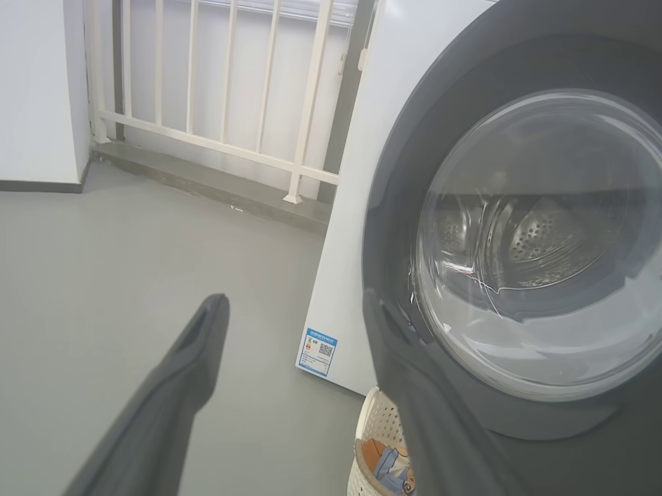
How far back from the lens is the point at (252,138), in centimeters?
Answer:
about 137.7 cm
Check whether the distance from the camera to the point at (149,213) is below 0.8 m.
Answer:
nope
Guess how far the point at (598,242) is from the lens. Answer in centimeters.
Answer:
about 49.8 cm
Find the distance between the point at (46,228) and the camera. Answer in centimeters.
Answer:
about 98.7 cm
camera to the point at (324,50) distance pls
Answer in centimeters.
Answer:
about 112.6 cm
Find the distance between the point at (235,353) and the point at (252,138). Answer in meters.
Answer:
about 0.941 m
